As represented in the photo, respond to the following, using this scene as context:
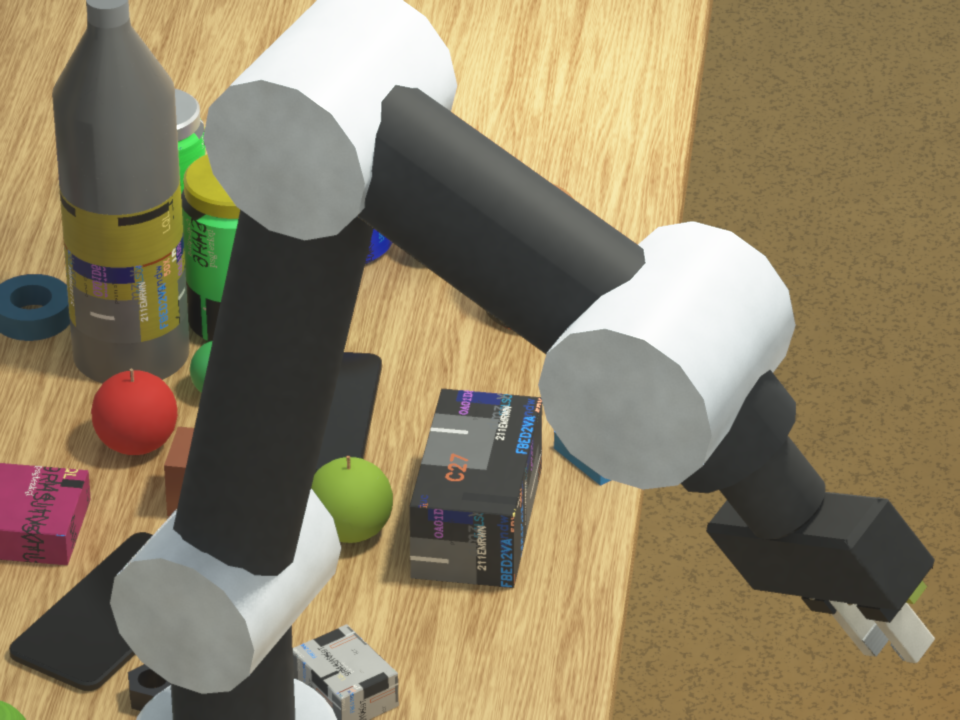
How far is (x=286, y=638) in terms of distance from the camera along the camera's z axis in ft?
8.681

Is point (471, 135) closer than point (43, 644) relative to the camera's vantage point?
Yes

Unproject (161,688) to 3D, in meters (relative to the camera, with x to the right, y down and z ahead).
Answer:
(-0.214, 0.220, 2.773)

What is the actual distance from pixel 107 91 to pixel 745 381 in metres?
0.810

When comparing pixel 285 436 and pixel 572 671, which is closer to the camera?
pixel 285 436

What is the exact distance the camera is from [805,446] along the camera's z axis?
4.222 metres

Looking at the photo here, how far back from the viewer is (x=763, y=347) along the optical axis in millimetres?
2277

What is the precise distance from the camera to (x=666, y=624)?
399.8 centimetres

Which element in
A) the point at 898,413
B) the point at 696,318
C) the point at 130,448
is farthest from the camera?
the point at 898,413

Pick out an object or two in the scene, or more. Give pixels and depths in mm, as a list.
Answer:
- box [476, 488]: 2867 mm
- bottle [120, 202]: 2973 mm

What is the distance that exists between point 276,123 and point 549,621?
25.15 inches

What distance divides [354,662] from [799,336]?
5.486 ft

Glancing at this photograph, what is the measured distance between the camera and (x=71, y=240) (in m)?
3.014

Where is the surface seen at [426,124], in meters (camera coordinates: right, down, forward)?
(-0.030, -0.132, 2.324)

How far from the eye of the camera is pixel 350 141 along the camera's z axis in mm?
2302

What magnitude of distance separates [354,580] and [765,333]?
68.0 cm

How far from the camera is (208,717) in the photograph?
2.654 metres

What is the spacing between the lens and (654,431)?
2.248 m
